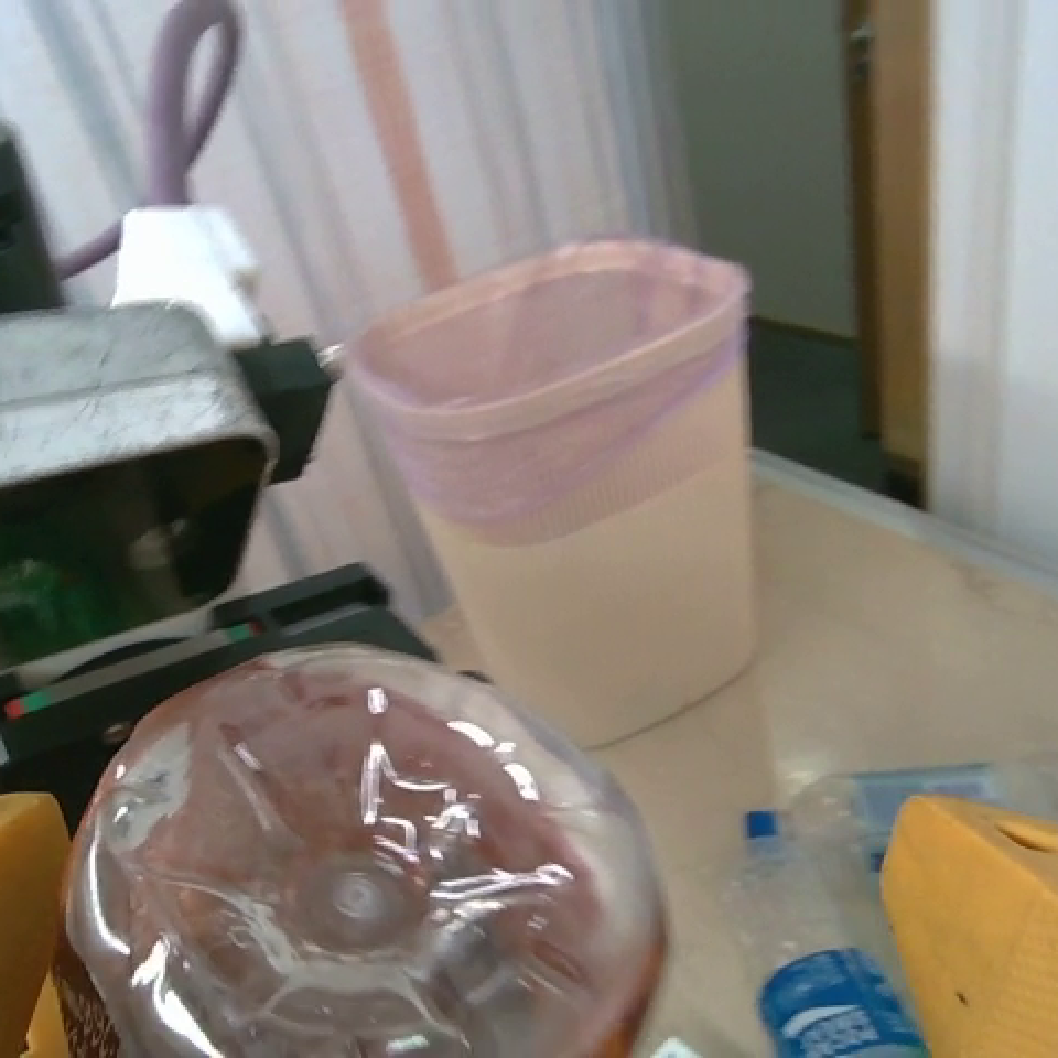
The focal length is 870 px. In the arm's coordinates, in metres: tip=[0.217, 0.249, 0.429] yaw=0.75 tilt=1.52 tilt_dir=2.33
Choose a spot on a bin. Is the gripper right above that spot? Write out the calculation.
Bin: at (558, 406)
Going straight down, the gripper lands at: (475, 836)
Error right in the image: about 0.016 m
Error up in the image: about 0.383 m
Image right, in the arm's axes = (cos(yaw), sin(yaw)) = (cos(0.75), sin(0.75)) = (0.732, 0.682)
Image up, in the arm's axes = (-sin(yaw), cos(yaw)) = (-0.682, 0.732)
Move = error right * image right + error up * image up = 0.016 * (0.732, 0.682) + 0.383 * (-0.682, 0.732) = (-0.249, 0.291) m
Goal = tip + move = (0.217, 0.249) + (-0.249, 0.291) = (-0.032, 0.540) m
Length of the move = sqrt((-0.249)^2 + 0.291^2) = 0.383 m
Lined up (within 0.02 m)? 0.383 >= 0.02, so no
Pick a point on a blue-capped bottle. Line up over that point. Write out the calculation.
Blue-capped bottle: at (829, 1003)
Going straight down, the gripper lands at: (475, 836)
Error right in the image: about 0.081 m
Error up in the image: about 0.172 m (measured parallel to the ground, though from here the point appears below the landing spot)
Image right, in the arm's axes = (cos(yaw), sin(yaw)) = (cos(0.75), sin(0.75)) = (0.732, 0.682)
Image up, in the arm's axes = (-sin(yaw), cos(yaw)) = (-0.682, 0.732)
Move = error right * image right + error up * image up = 0.081 * (0.732, 0.682) + 0.172 * (-0.682, 0.732) = (-0.058, 0.181) m
Goal = tip + move = (0.217, 0.249) + (-0.058, 0.181) = (0.159, 0.430) m
Length of the move = sqrt((-0.058)^2 + 0.181^2) = 0.190 m
Lined up already (within 0.02 m)? 0.190 >= 0.02, so no
